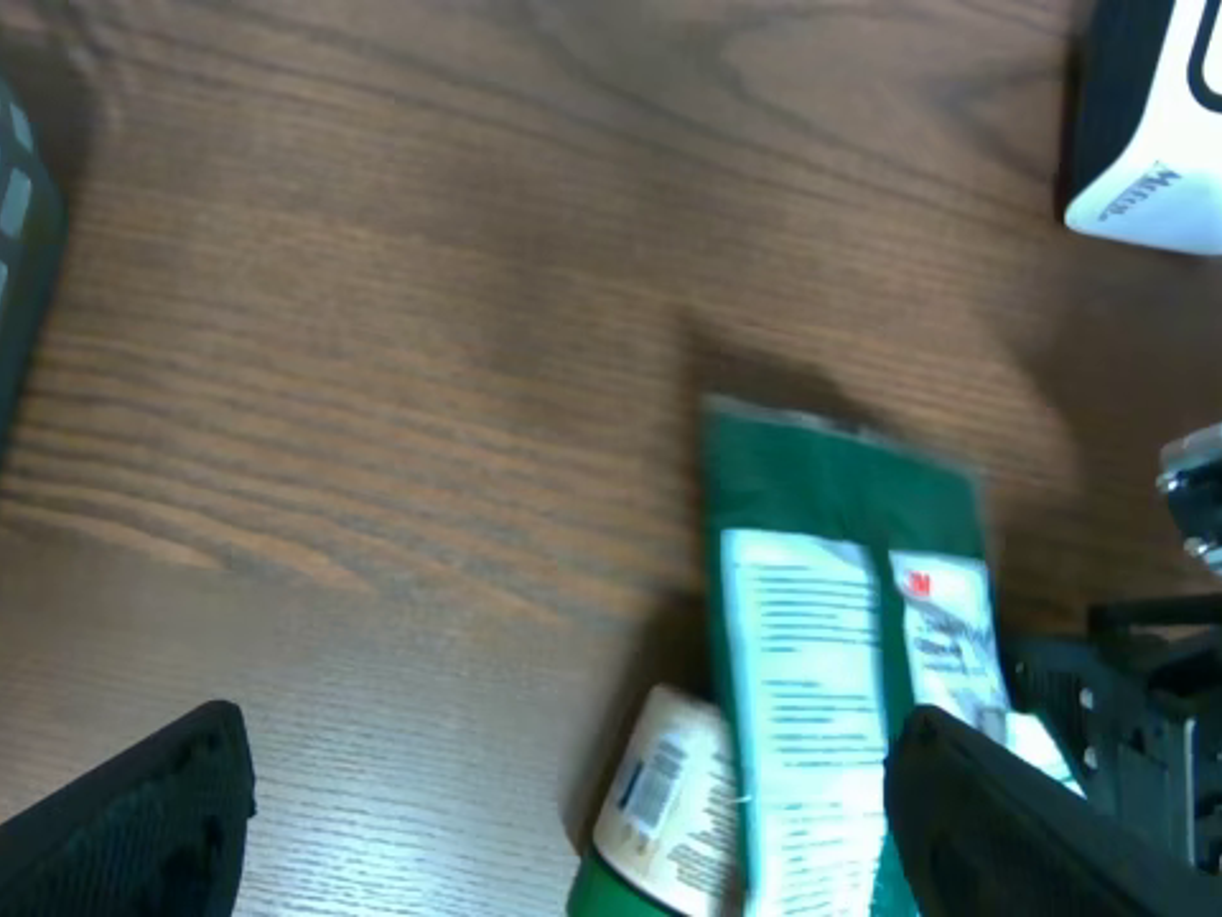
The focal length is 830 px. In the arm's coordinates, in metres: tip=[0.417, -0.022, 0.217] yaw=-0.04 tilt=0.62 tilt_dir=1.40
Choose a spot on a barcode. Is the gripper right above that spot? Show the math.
Barcode: at (663, 773)
Spot straight below the gripper: (505, 640)
Error right in the image ≈ 0.050 m
Error up in the image ≈ -0.038 m
Image right, in the arm's axes = (cos(yaw), sin(yaw)) = (cos(-0.04), sin(-0.04)) = (0.999, -0.040)
Image up, in the arm's axes = (-sin(yaw), cos(yaw)) = (0.040, 0.999)
Move = error right × image right + error up × image up = 0.050 × (0.999, -0.040) + (-0.038) × (0.040, 0.999) = (0.048, -0.040) m
New position = tip + move = (0.417, -0.022) + (0.048, -0.040) = (0.465, -0.062) m
Distance to move = √(0.048² + (-0.040)²) = 0.062 m
Lined up (within 0.02 m)? 0.062 ≥ 0.02, so no
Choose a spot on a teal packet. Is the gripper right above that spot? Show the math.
Teal packet: at (843, 518)
Spot straight below the gripper: (505, 640)
Error right in the image ≈ 0.099 m
Error up in the image ≈ 0.041 m
Image right, in the arm's axes = (cos(yaw), sin(yaw)) = (cos(-0.04), sin(-0.04)) = (0.999, -0.040)
Image up, in the arm's axes = (-sin(yaw), cos(yaw)) = (0.040, 0.999)
Move = error right × image right + error up × image up = 0.099 × (0.999, -0.040) + 0.041 × (0.040, 0.999) = (0.101, 0.037) m
New position = tip + move = (0.417, -0.022) + (0.101, 0.037) = (0.518, 0.015) m
Distance to move = √(0.101² + 0.037²) = 0.108 m
Lined up (within 0.02 m)? 0.108 ≥ 0.02, so no
